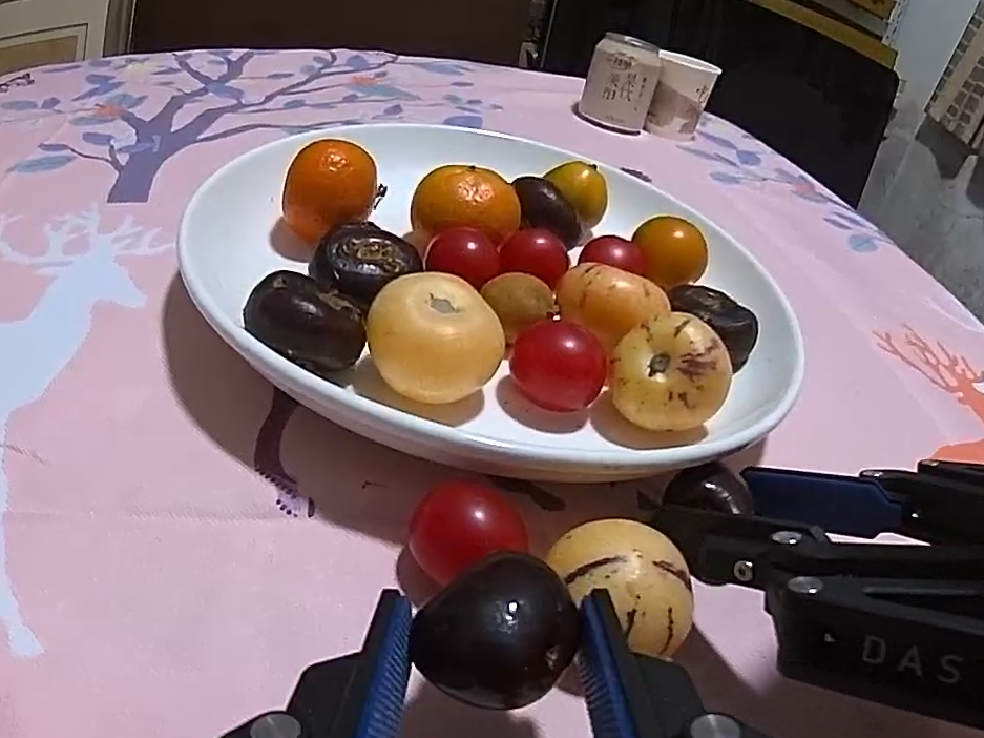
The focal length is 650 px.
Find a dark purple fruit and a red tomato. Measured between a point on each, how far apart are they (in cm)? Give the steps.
Dark purple fruit: pixel (493, 653), depth ≈ 10.9 cm
Red tomato: pixel (466, 532), depth ≈ 15.6 cm
Offset in the image plane ≈ 1.7 cm
Depth offset = 15.6 - 10.9 = 4.7 cm
Total distance = sqrt(offset in the image plane^2 + depth offset^2) = sqrt(1.7^2 + 4.7^2) = 5.0 cm
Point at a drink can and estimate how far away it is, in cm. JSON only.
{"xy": [621, 82], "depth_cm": 51.7}
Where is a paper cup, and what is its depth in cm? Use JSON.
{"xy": [687, 93], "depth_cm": 54.1}
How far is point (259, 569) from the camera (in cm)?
16.0
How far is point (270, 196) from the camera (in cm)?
27.0
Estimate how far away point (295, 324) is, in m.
0.183
